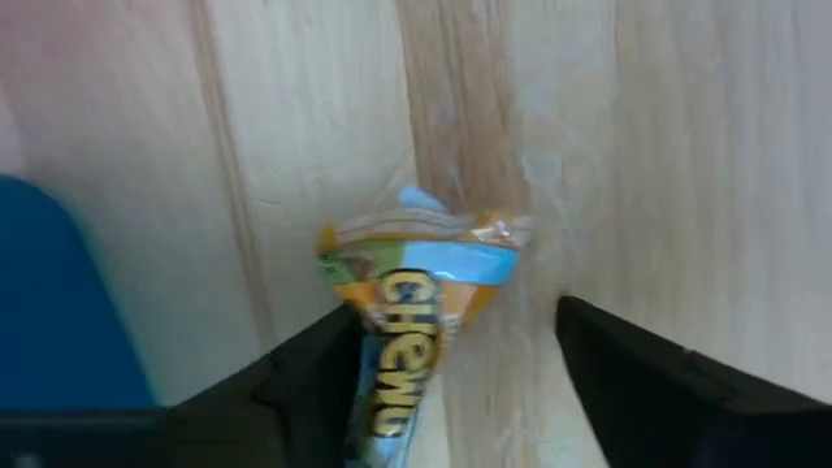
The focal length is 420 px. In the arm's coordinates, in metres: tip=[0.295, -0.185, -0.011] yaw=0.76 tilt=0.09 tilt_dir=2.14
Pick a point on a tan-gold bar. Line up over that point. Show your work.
Tan-gold bar: at (410, 281)
Where the gripper would land: (458, 312)
Gap right in the image ≈ -0.012 m
Gap up in the image ≈ 0.016 m
Image right, in the arm's axes = (cos(yaw), sin(yaw)) = (cos(0.76), sin(0.76)) = (0.725, 0.689)
Image up, in the arm's axes = (-sin(yaw), cos(yaw)) = (-0.689, 0.725)
Move = gap right × image right + gap up × image up = -0.012 × (0.725, 0.689) + 0.016 × (-0.689, 0.725) = (-0.020, 0.003) m
Target = tip + move = (0.295, -0.185) + (-0.020, 0.003) = (0.275, -0.182) m
Distance to move = √((-0.020)² + 0.003²) = 0.02022 m
Lined up already (within 0.02 m)? 0.02022 ≥ 0.02, so no
